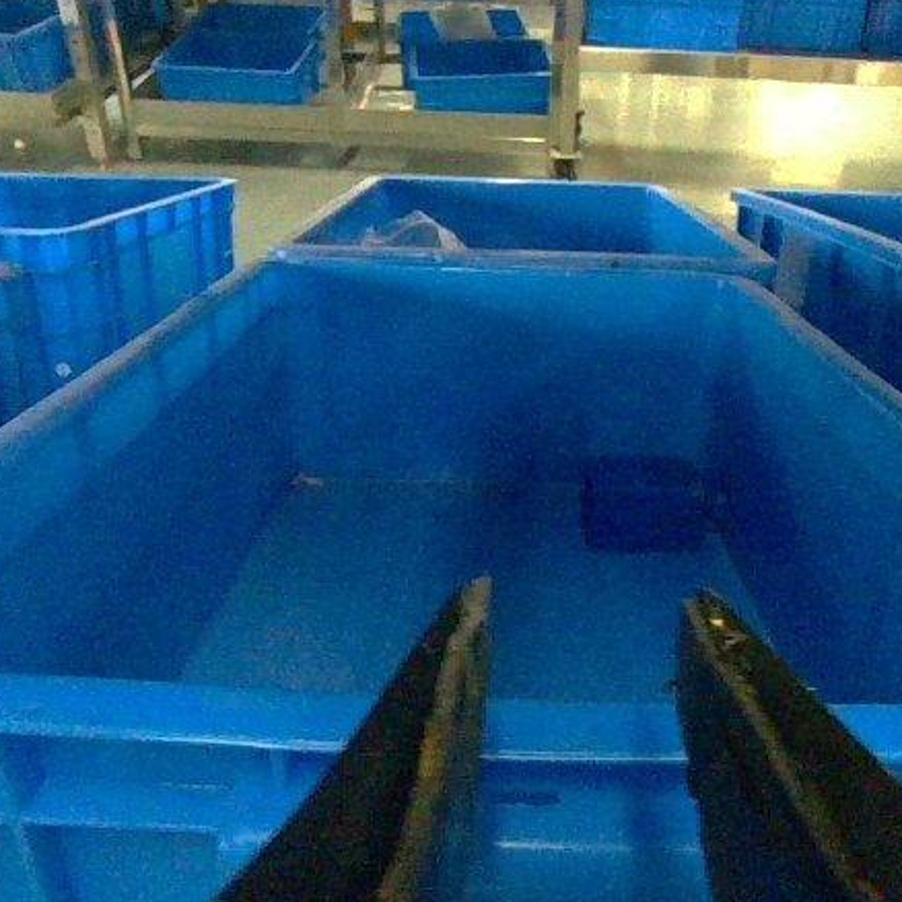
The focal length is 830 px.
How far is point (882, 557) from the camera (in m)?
0.318
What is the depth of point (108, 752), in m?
0.160
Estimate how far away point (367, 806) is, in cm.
6.7
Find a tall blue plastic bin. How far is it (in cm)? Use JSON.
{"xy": [688, 239], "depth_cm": 78.0}
